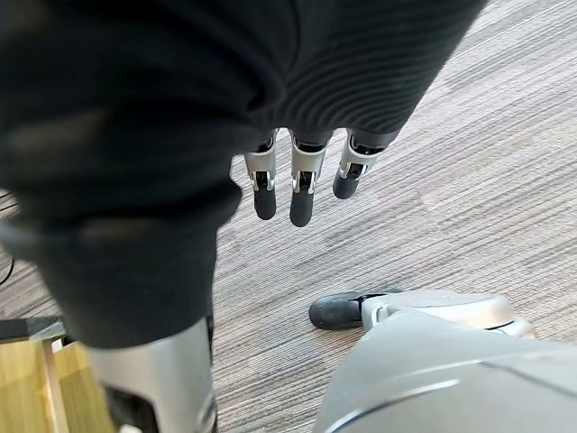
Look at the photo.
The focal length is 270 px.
- Say whether the grey striped floor at (504, 136) sits closer to the lens than the point at (203, 419) does.
- No
- Say whether the point at (405, 326) sits closer to the lens than the point at (381, 213) does.
- Yes
- Quick sanity check: the point at (347, 204) more than 70 centimetres out from the camera?
- No
